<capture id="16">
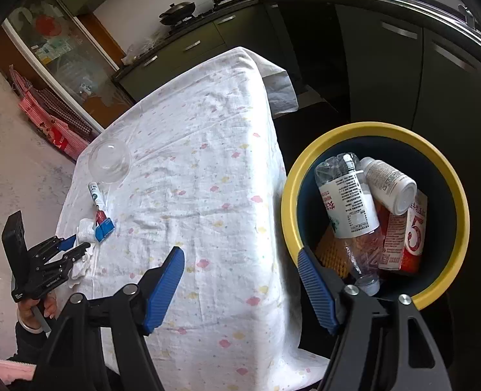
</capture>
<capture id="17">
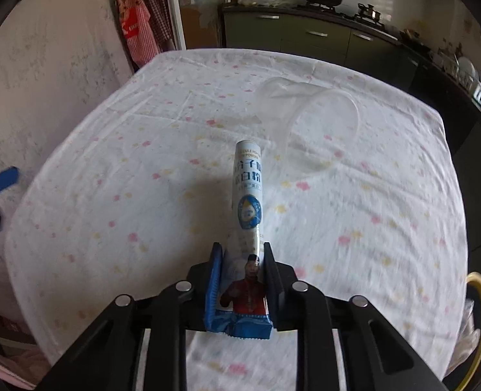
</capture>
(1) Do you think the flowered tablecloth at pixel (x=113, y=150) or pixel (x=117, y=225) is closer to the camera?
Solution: Pixel (x=117, y=225)
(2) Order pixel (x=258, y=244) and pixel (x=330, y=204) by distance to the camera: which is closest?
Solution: Pixel (x=258, y=244)
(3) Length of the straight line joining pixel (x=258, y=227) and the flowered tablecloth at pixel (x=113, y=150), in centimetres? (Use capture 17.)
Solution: About 19.6 centimeters
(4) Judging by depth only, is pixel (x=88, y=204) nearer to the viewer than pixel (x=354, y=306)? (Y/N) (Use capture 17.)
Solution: N
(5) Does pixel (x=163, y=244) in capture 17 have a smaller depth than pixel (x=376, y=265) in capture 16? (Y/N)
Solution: Y
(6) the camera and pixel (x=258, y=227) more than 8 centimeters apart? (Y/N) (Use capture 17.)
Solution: Y
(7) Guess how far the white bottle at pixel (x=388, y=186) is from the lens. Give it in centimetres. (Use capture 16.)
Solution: About 17.5 centimeters
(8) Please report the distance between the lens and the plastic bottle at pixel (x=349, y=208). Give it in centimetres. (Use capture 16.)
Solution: About 18.8 centimeters
